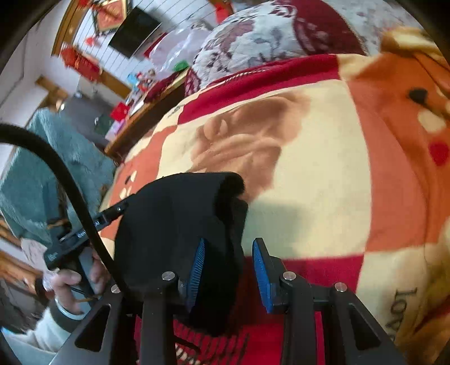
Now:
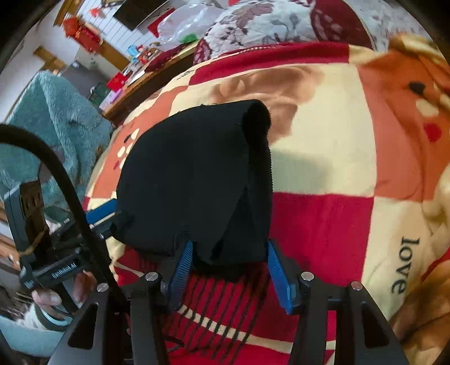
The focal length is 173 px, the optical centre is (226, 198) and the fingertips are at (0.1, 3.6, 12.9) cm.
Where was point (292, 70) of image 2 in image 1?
[276, 101]
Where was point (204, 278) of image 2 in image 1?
[193, 332]
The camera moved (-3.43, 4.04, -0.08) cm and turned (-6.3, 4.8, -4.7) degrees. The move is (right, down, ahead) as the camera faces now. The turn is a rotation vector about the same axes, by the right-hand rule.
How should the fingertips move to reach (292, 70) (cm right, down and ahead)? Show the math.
Same point in image 1: (276, 101)
Lens distortion: too large to triangulate
Depth ≈ 18.1 cm
Right of the camera ≈ 9.4 cm
Down from the camera ≈ -18.1 cm
From the fingertips = (right, down, depth) − fingertips = (9.4, -18.1, 18.1) − (0.1, 3.6, 12.9) = (9.3, -21.7, 5.2) cm
Between the fingers? no
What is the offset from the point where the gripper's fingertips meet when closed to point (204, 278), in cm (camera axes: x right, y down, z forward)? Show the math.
Same point in image 1: (193, 332)
Lens distortion: too large to triangulate
Depth ≈ 15.1 cm
Right of the camera ≈ -2.1 cm
Down from the camera ≈ 7.5 cm
From the fingertips = (right, down, depth) − fingertips = (-2.1, 7.5, 15.1) − (0.1, 3.6, 12.9) = (-2.2, 3.9, 2.2) cm
Between the fingers? no
